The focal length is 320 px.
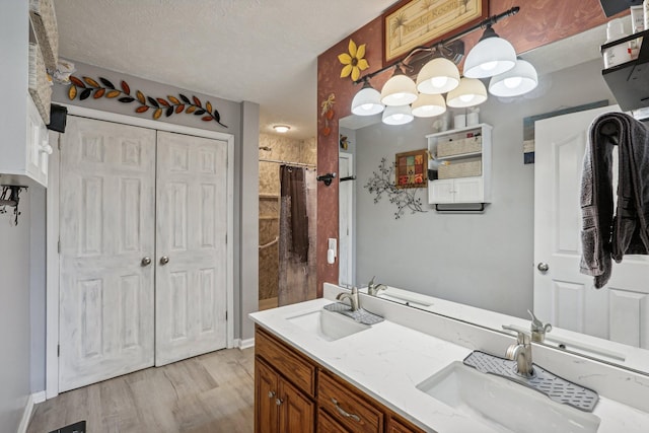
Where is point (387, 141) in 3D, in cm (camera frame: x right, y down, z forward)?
(35, -41, 174)

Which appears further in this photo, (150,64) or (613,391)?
(150,64)

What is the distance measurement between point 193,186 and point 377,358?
237cm

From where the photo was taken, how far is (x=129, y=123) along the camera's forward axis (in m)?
2.61

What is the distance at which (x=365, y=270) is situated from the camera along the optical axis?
188 cm

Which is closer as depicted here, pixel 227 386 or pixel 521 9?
pixel 521 9

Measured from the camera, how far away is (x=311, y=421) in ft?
4.12

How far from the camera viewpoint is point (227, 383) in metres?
2.52

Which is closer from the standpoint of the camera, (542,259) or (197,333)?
(542,259)

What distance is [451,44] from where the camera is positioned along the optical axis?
1.49 m

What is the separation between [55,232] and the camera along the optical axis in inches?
91.4

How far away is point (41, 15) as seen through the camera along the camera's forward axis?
98 cm

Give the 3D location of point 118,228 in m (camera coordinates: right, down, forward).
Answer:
(-1.68, 0.10, 2.57)

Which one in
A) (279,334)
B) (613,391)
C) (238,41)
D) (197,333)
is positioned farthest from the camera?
(197,333)

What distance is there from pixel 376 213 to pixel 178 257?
1.96m

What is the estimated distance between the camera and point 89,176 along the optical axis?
96.7 inches

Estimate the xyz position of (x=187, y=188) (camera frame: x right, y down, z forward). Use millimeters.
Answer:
(-1254, -259, 2887)

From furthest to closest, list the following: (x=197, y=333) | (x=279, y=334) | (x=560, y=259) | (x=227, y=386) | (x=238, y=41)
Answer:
(x=197, y=333) → (x=227, y=386) → (x=238, y=41) → (x=279, y=334) → (x=560, y=259)

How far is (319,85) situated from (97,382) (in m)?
2.86

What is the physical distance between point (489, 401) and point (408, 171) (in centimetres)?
102

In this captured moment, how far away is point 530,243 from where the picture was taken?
47.0 inches

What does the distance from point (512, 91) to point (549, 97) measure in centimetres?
14

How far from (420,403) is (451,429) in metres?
0.12
